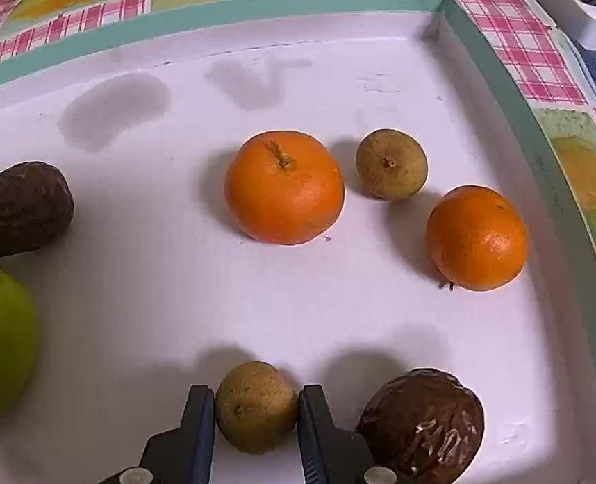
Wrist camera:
<question>Compute the depth of point 292,89 in camera coordinates.
[1] 362 mm [2] 189 mm</question>
<answer>[2] 189 mm</answer>
<question>Point 137,455: less than 220 mm from camera?
[1] Yes [2] No</question>
<answer>[1] Yes</answer>
<question>Let me know the depth of point 7,392.
[1] 110 mm [2] 216 mm [3] 423 mm</question>
<answer>[1] 110 mm</answer>
<question>Say the depth of point 139,478.
[1] 16 mm [2] 26 mm [3] 70 mm [4] 43 mm</question>
<answer>[3] 70 mm</answer>
<question>Let me know the depth of point 538,267.
[1] 149 mm [2] 224 mm</question>
<answer>[1] 149 mm</answer>
<question>What's the camera's distance to point 517,71?
[1] 205 mm [2] 50 mm [3] 101 mm</question>
<answer>[1] 205 mm</answer>
<question>what is distance of point 415,470 to the camera
[1] 96 mm [2] 286 mm [3] 138 mm [4] 198 mm</question>
<answer>[1] 96 mm</answer>
